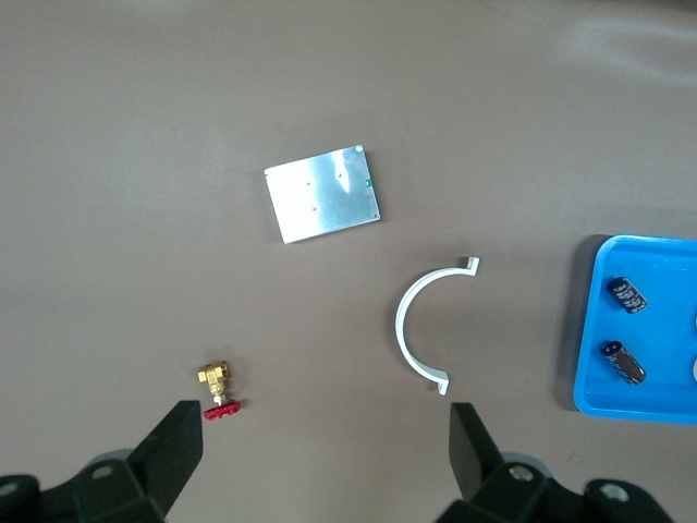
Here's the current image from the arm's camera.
Relative to the camera, the valve near [218, 389] sits at a depth of 59.1 cm.
From the viewpoint of this photo, the spot at [400, 133] is 57.6 cm away.
The Euclidean distance from the valve near [218, 389] to the spot at [39, 117] measures 44.1 cm.
The distance between the camera and the spot at [285, 137] comes out to 57.4 cm.
The photo places the spot at [661, 45] at a depth of 57.0 cm.
